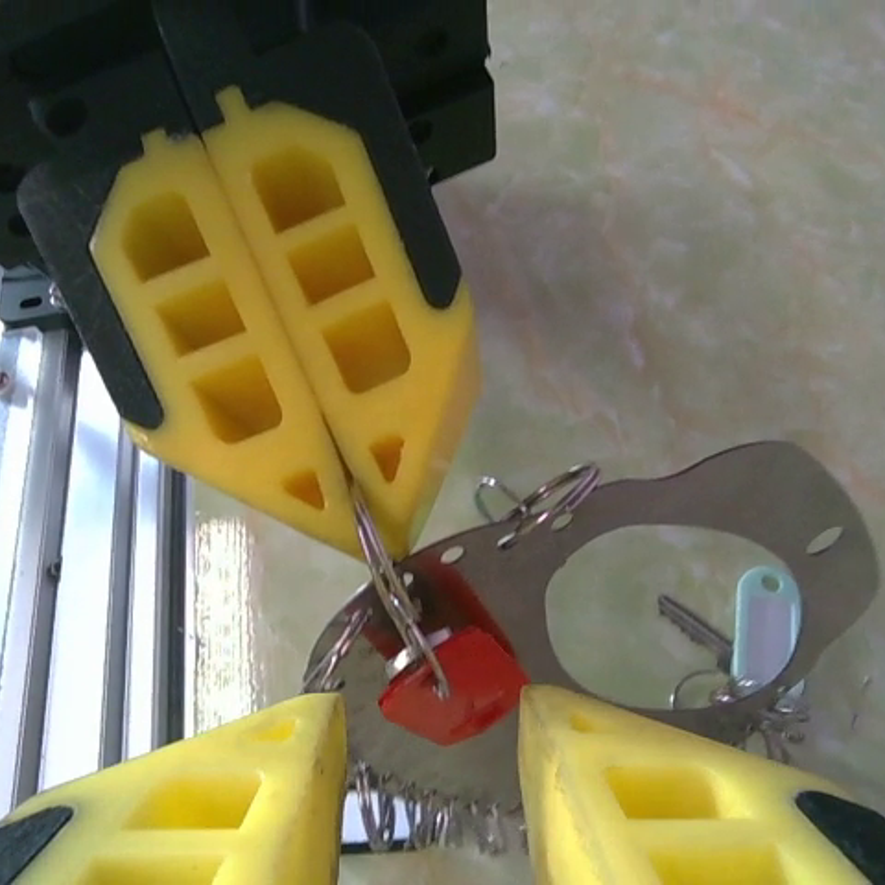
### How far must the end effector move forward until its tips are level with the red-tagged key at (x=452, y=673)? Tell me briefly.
The red-tagged key at (x=452, y=673): 0.5 in.

